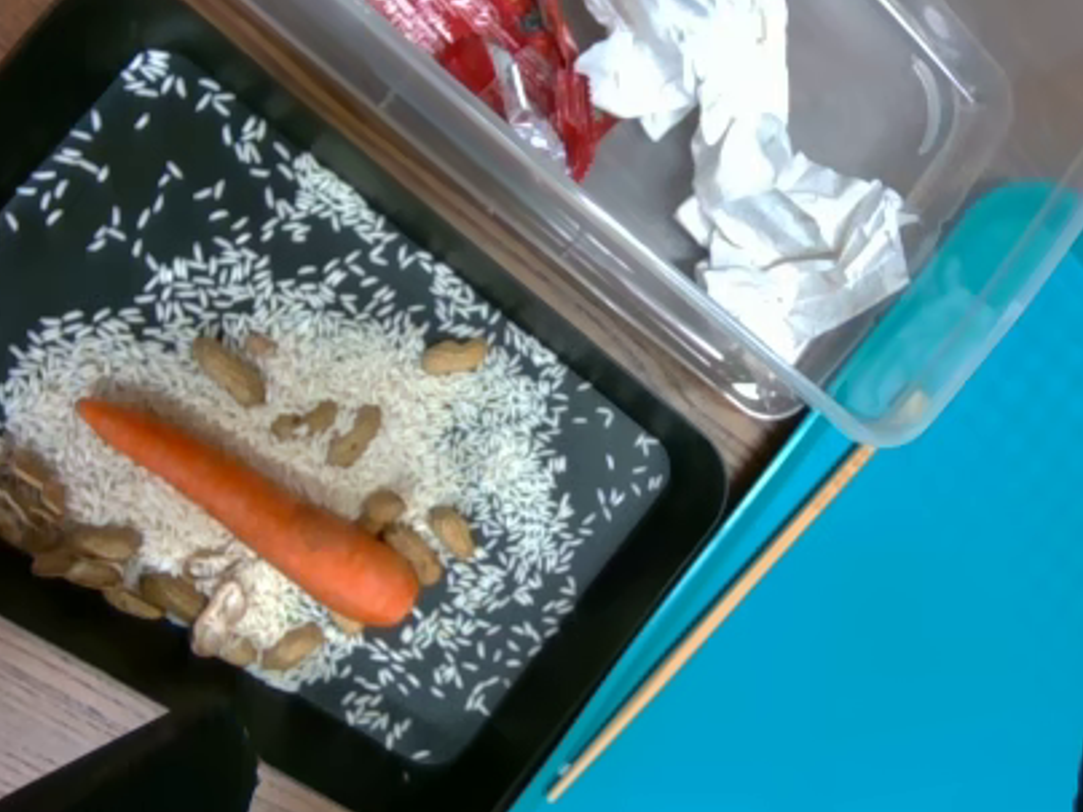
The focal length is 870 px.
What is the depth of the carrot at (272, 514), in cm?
29.8
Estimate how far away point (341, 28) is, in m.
0.29
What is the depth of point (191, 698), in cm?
30.8
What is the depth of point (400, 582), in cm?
32.0
